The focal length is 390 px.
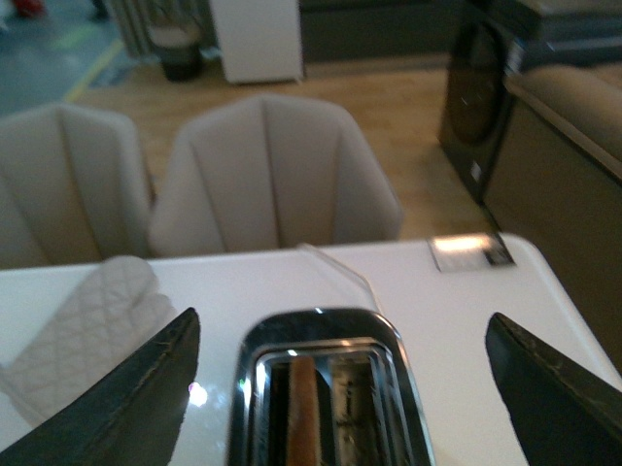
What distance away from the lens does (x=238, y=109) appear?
30.22 inches

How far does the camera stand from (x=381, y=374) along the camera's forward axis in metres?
0.328

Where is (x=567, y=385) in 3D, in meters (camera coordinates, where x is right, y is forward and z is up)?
(0.049, 0.073, -0.028)

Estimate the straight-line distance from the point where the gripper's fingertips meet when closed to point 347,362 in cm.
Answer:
25.9

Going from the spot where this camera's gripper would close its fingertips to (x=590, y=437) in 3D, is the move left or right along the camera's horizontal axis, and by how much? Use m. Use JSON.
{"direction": "right", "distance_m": 0.042}

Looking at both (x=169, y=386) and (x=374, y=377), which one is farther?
(x=374, y=377)

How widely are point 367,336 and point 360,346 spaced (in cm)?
1.1

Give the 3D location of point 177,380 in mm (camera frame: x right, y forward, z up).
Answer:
(-30, 86, -32)

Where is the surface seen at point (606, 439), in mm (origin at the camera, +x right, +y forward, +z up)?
(50, 65, -34)

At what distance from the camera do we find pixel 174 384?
0.084 meters

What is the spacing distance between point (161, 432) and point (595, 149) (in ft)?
4.411

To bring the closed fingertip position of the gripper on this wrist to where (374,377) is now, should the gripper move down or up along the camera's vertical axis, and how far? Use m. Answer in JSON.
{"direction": "down", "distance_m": 0.097}

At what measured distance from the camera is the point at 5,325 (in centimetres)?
61.0

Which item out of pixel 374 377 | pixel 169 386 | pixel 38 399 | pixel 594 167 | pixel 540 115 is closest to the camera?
pixel 169 386

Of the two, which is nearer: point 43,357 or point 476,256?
point 43,357

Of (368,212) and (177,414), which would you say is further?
(368,212)

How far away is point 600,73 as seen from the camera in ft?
4.426

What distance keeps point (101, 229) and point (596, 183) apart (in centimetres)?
136.6

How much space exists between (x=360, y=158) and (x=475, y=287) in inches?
12.71

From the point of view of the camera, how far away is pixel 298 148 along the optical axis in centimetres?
78.3

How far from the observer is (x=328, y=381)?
323mm

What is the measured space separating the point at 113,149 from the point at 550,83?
4.395 feet

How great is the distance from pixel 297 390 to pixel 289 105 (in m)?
0.616

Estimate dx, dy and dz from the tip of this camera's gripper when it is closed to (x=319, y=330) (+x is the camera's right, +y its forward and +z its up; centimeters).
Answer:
(0.0, 25.4, -6.3)

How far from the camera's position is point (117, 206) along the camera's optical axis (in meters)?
0.836

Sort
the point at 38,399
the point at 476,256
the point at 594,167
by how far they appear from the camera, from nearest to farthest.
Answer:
the point at 38,399
the point at 476,256
the point at 594,167

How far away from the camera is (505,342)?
0.301 ft
